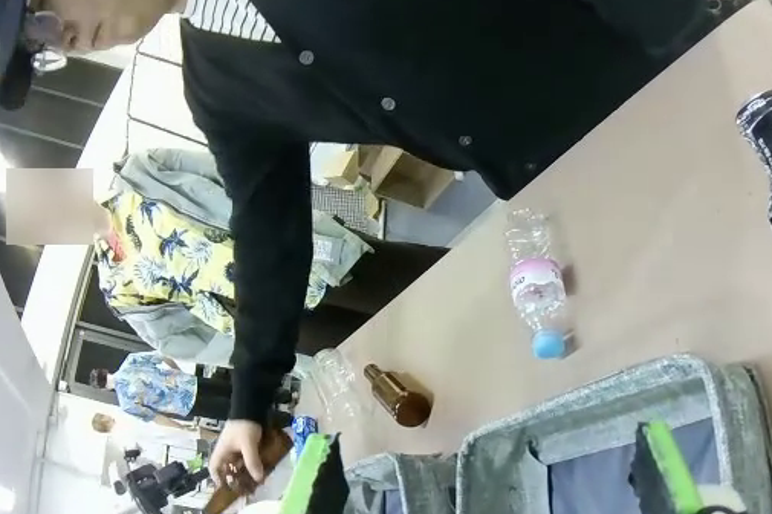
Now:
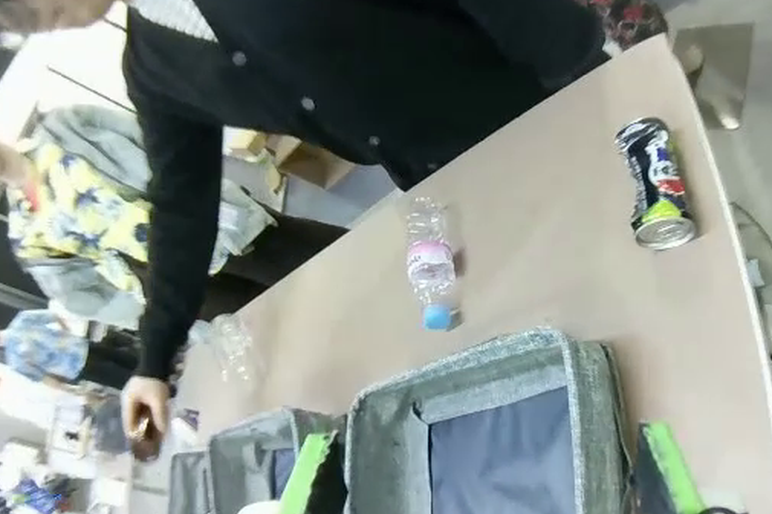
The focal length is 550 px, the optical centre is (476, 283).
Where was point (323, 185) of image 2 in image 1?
[422, 206]
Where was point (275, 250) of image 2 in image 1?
[375, 277]
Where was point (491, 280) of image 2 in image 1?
[608, 297]
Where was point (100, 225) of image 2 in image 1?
[189, 268]
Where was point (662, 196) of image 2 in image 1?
out of view
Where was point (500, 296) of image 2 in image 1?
[620, 314]
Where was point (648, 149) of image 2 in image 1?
out of view
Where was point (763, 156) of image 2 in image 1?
out of view
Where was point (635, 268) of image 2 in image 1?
out of view
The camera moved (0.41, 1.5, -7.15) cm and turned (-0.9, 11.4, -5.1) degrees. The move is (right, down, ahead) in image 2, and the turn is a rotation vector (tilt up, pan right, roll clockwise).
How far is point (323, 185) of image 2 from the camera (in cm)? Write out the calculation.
Same point in image 1: (422, 206)
Lens distortion: small
With the camera's turn undone = (422, 206) rotated by (0.9, -11.4, 5.1) degrees = (316, 184)
Shift in x = 316 - 323 = -7 px, too small to triangulate
Depth by eye ≈ 309.0 cm
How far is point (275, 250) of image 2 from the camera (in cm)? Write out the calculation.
Same point in image 1: (375, 277)
Lens distortion: too large to triangulate
Depth by eye ≈ 131.3 cm
